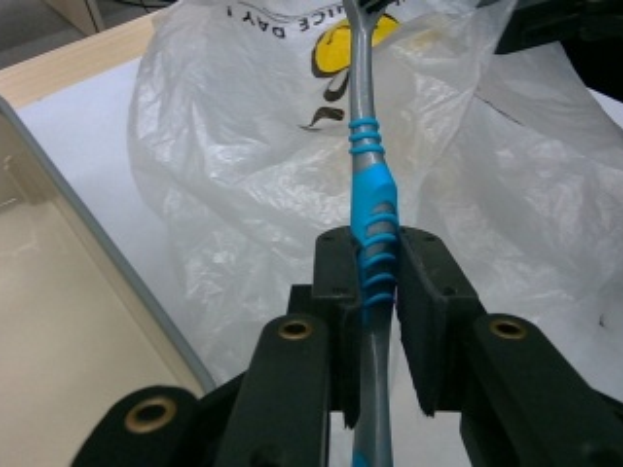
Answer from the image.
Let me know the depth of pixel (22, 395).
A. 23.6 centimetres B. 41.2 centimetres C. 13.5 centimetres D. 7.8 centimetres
A. 23.6 centimetres

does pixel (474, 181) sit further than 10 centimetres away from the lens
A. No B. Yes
B. Yes

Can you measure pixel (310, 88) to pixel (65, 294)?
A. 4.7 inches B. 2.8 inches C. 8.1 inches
C. 8.1 inches

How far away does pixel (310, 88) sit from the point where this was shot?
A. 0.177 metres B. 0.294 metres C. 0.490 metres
B. 0.294 metres

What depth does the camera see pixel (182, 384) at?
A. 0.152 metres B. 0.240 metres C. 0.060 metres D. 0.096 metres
B. 0.240 metres

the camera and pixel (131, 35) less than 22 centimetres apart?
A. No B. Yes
A. No

